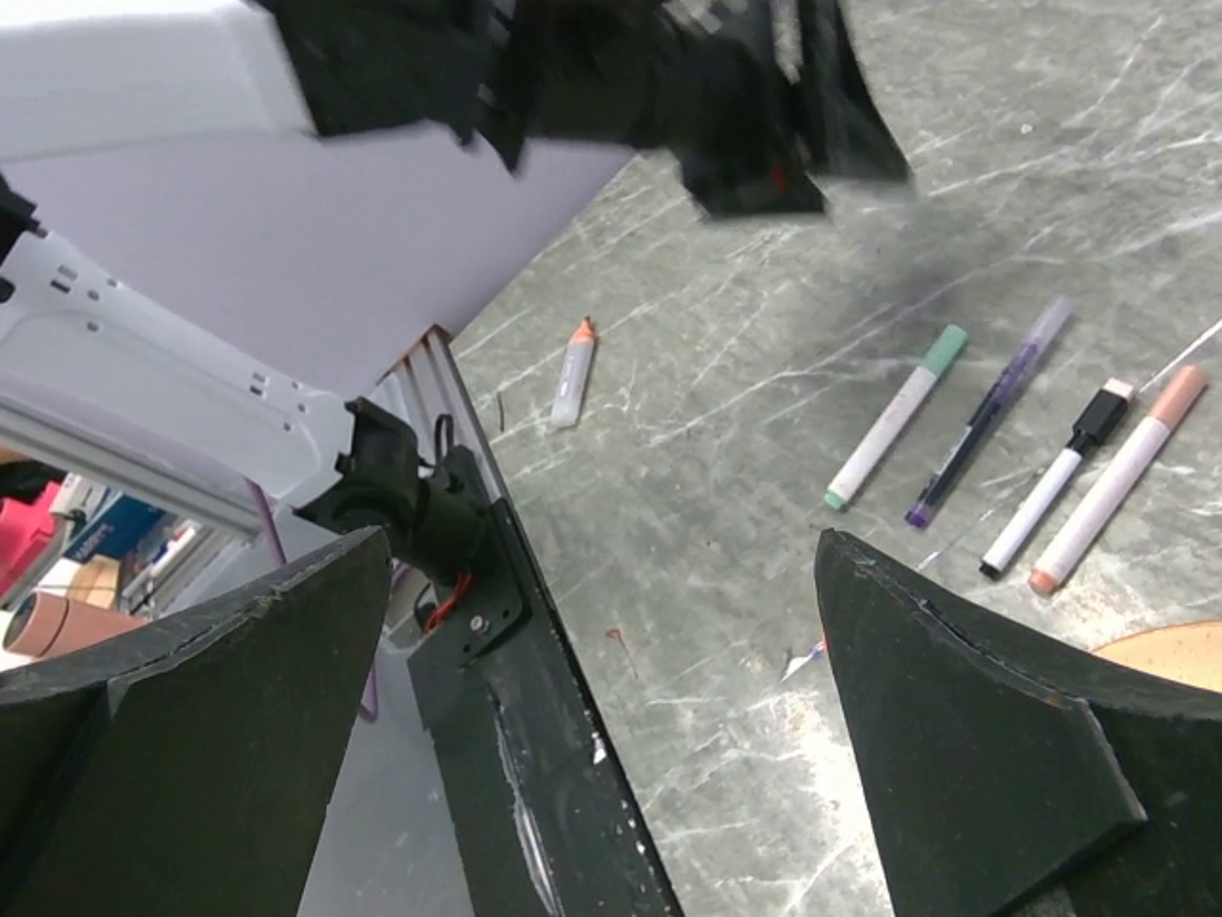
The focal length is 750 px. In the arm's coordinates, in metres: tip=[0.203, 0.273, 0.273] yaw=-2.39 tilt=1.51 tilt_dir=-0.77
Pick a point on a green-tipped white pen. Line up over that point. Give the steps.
Green-tipped white pen: at (888, 425)
Where the gripper would land: (971, 784)
Gap right in the image ≈ 0.004 m
Gap up in the image ≈ 0.186 m
Image right, in the arm's axes = (cos(yaw), sin(yaw)) = (cos(-2.39), sin(-2.39)) = (-0.731, -0.683)
Image up, in the arm's axes = (-sin(yaw), cos(yaw)) = (0.683, -0.731)
Move = gap right × image right + gap up × image up = 0.004 × (-0.731, -0.683) + 0.186 × (0.683, -0.731) = (0.124, -0.139) m
New position = tip + move = (0.203, 0.273) + (0.124, -0.139) = (0.327, 0.134) m
Length of the move = √(0.124² + (-0.139)²) = 0.186 m
Lined up to begin with (within 0.02 m)? 0.186 ≥ 0.02, so no
